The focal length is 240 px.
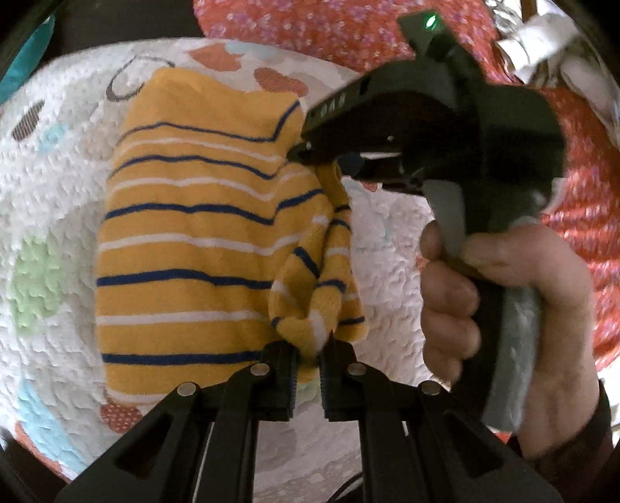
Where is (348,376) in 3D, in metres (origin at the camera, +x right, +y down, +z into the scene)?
(0.014, 0.042, 0.077)

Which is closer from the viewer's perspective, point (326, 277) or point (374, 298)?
point (326, 277)

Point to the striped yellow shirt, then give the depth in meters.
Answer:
[186, 247], 0.127 meters

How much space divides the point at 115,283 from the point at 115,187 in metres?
0.066

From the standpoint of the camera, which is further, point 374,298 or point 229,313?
point 374,298

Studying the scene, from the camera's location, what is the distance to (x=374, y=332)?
24.4 cm

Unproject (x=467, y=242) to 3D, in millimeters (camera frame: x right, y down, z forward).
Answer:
(57, -6, 71)

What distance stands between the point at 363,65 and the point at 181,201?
0.504 metres

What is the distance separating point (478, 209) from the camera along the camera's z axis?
2.70 inches

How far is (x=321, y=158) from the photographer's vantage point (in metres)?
0.151

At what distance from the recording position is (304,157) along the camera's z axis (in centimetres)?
16.1

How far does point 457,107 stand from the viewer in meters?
0.048

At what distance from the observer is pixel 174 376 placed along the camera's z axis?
0.336 ft

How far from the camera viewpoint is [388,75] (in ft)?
0.198

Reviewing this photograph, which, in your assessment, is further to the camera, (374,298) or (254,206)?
(374,298)

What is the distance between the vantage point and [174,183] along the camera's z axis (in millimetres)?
135

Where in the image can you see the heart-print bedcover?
(54, 185)

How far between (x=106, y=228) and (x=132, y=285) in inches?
1.69

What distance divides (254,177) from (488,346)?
17.1 centimetres
